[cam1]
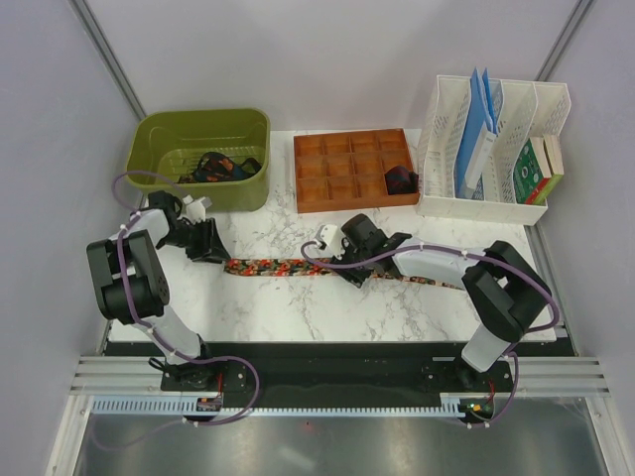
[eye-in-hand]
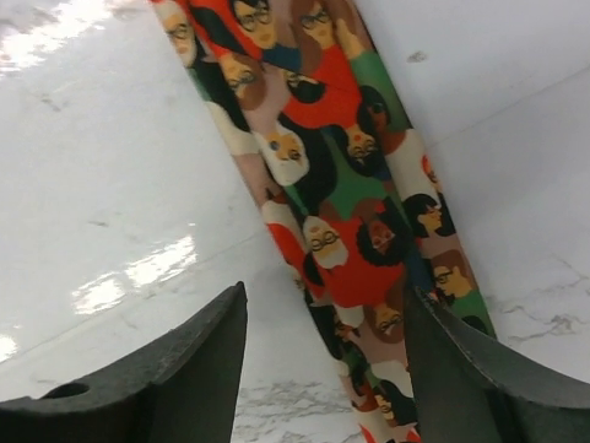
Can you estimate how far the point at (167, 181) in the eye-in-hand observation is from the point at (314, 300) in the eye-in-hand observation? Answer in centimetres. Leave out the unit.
6.0
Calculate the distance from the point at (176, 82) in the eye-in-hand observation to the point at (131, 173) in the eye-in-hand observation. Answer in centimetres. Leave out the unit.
3.1
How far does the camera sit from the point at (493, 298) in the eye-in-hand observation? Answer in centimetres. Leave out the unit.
16.8
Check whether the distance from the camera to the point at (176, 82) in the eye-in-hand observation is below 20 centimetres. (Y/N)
Y
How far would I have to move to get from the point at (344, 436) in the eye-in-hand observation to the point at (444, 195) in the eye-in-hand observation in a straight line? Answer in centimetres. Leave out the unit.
10.0
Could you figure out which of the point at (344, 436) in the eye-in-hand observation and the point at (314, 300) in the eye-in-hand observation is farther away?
point at (344, 436) in the eye-in-hand observation
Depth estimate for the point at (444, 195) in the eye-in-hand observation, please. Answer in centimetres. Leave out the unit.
15.6
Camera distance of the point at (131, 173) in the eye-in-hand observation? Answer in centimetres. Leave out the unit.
15.1
